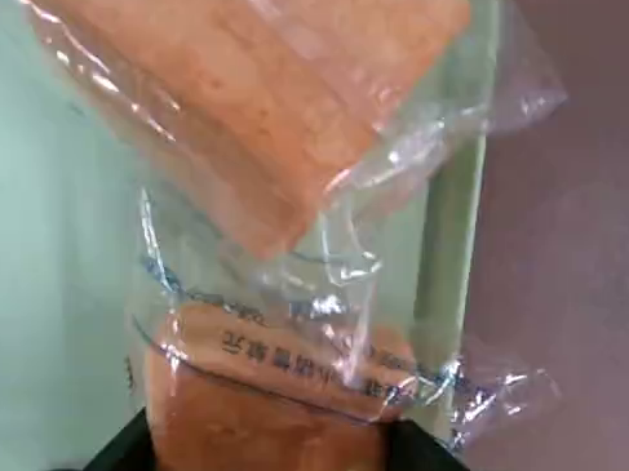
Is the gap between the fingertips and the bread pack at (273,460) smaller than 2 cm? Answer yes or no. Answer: no
